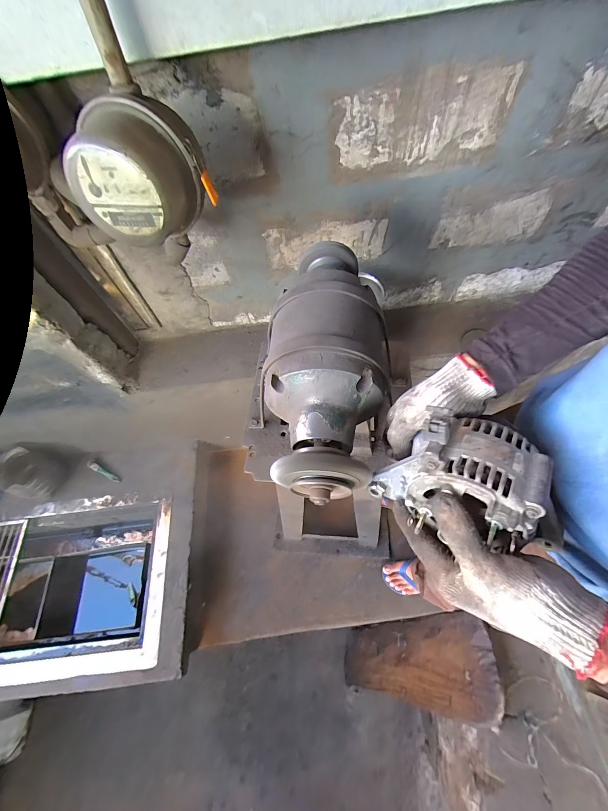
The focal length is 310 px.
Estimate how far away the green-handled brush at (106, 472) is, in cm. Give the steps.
Opposite edges: (87, 461), (122, 480)
Actual size across the view: about 15.3 cm
Size in the image = sqrt((122 - 87)^2 + (480 - 461)^2) = 40 px
Distance from the camera = focal length * actual size / size in the image = 310 * 15.3 / 40 = 118.6 cm
